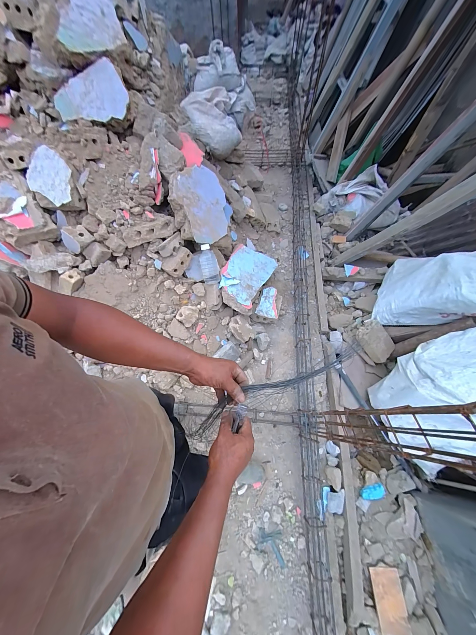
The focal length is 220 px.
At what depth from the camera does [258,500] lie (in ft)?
3.549

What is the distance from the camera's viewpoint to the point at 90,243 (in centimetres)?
106.8

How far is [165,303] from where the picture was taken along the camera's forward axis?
1234 millimetres

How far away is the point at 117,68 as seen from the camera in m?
0.891

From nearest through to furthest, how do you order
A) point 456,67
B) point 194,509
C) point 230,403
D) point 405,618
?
point 194,509
point 230,403
point 405,618
point 456,67

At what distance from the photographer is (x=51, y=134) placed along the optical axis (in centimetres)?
100.4

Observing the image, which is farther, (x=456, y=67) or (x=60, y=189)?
(x=456, y=67)

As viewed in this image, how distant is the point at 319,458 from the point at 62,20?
80.56 inches

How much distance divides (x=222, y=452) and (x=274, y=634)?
118.3cm

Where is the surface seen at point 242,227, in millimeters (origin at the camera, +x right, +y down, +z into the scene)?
(30, -668, 1624)

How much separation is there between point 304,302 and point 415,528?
4.109ft

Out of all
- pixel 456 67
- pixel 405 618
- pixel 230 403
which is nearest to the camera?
pixel 230 403

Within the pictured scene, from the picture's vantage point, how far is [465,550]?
0.818m

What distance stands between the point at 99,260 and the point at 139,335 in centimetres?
94.0

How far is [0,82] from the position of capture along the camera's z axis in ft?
3.102

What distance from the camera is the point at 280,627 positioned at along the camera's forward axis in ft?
2.986

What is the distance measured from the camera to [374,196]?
191.1cm

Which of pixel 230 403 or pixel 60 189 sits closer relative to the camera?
pixel 230 403

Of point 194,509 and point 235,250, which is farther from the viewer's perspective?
point 235,250

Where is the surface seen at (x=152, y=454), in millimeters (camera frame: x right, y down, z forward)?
(-126, 202, 323)

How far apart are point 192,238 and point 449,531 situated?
1.702m

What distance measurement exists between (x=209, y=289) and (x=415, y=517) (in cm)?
148.5

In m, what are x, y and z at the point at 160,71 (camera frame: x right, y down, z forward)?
(-0.361, -1.138, 1.018)
